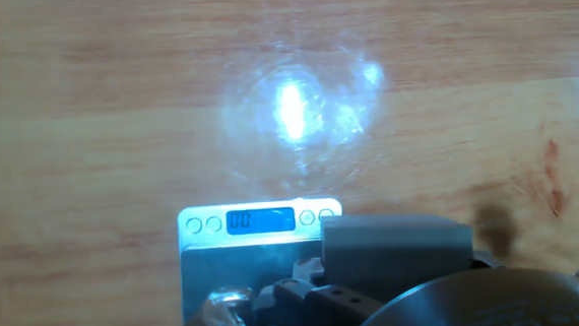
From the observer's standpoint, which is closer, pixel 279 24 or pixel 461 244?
pixel 461 244

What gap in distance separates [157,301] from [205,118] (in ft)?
0.406

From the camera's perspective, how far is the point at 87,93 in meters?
0.310

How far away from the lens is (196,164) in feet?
1.010

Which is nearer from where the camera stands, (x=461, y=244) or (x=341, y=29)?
(x=461, y=244)

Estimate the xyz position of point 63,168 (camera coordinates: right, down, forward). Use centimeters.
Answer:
(-14.8, 0.3, 31.0)

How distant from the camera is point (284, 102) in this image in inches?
12.08

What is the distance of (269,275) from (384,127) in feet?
0.401

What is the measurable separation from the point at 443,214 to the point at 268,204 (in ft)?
0.380

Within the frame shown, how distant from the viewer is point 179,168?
0.308 metres

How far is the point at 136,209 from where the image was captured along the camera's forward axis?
30.8cm

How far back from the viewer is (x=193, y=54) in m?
0.309

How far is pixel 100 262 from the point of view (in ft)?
1.011

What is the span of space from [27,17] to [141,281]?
0.622ft

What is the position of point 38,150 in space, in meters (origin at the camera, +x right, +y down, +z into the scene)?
(-0.165, -0.008, 0.310)

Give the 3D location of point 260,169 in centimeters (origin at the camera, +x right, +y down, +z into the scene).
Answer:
(-1.9, 0.4, 30.6)

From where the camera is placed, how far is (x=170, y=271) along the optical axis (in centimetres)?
30.7

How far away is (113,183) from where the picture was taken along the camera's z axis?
0.309 m

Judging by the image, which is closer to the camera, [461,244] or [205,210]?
[461,244]

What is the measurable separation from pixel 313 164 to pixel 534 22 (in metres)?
0.177

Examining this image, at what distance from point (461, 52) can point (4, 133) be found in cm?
30.7
